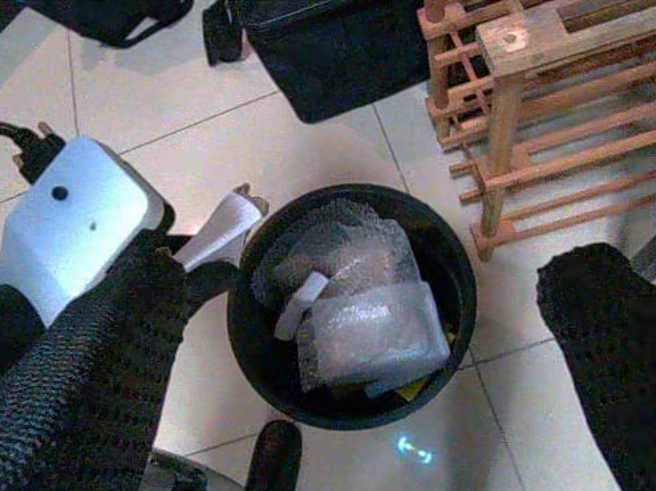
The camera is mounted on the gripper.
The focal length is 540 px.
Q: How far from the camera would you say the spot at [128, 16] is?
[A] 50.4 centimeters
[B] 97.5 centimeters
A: [B]
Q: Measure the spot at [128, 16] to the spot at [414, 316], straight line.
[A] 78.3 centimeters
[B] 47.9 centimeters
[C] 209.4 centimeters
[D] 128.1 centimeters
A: [A]
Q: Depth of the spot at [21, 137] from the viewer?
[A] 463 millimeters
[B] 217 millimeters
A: [B]
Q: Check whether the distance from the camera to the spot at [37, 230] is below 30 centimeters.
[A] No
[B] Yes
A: [B]
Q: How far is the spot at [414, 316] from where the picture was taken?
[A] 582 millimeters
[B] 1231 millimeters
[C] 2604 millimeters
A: [A]
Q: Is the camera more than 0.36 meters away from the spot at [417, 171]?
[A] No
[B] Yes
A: [B]
